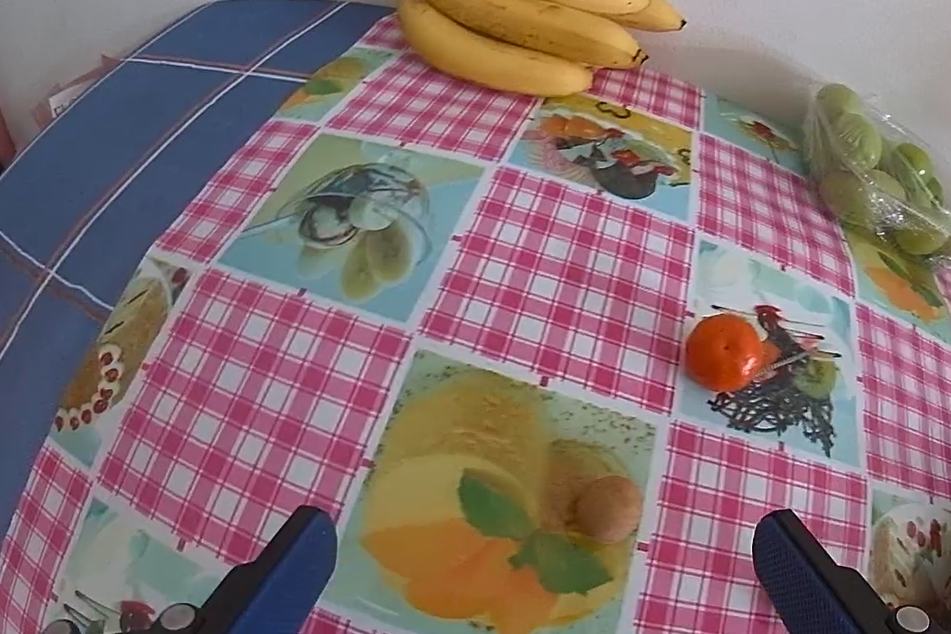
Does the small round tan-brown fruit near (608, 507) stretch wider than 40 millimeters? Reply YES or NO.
NO
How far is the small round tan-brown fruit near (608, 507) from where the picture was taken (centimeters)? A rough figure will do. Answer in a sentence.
The depth of the small round tan-brown fruit near (608, 507) is 18 centimeters.
